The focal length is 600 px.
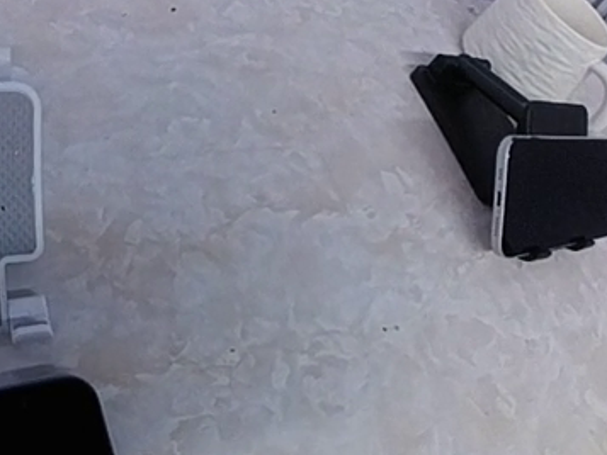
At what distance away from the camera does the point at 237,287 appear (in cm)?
27.2

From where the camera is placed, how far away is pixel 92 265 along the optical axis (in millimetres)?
249

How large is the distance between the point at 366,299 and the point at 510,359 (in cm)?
9.4

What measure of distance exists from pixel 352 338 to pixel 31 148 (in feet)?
0.549

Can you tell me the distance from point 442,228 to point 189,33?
19.2 centimetres

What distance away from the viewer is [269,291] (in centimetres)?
27.8

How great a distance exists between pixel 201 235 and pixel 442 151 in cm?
18.3

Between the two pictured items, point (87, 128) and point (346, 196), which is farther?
point (346, 196)

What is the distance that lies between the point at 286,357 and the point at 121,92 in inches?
6.44

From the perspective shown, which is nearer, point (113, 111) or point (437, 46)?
point (113, 111)

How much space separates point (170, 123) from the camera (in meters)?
0.307

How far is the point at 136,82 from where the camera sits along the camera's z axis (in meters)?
0.313

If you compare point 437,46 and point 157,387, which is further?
point 437,46

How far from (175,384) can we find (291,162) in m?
0.142

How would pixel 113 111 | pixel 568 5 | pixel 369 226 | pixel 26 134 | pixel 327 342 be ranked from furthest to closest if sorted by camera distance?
pixel 568 5 → pixel 369 226 → pixel 113 111 → pixel 327 342 → pixel 26 134

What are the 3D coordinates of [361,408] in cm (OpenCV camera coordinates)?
(2.7, 8.2, 26.4)

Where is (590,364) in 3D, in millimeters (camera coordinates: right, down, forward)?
(182, 83, 342)

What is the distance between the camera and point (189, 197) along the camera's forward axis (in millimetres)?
287

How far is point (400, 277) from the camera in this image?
31.4 centimetres

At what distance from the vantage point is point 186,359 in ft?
0.799

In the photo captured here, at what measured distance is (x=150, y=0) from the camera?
1.159ft

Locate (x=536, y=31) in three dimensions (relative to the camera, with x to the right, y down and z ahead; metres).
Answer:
(0.169, -0.145, 0.403)

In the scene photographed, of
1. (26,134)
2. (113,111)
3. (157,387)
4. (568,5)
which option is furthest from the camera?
(568,5)
